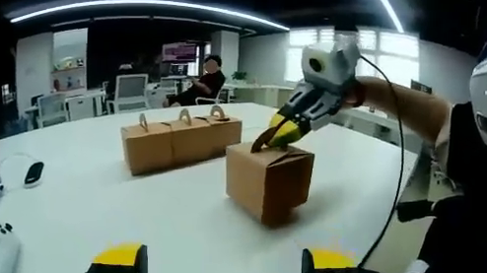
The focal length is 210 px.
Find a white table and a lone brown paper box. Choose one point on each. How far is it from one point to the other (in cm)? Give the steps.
White table: pixel (184, 237), depth ≈ 25.5 cm
Lone brown paper box: pixel (270, 180), depth ≈ 25.0 cm
Difference across the image ≈ 13.2 cm
Depth difference = 25.5 − 25.0 = 0.5 cm
Distance = √(difference across the image² + depth difference²) = √(13.2² + 0.5²) = 13.2 cm
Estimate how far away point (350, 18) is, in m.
3.20
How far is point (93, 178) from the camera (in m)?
0.38
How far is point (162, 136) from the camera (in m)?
0.41
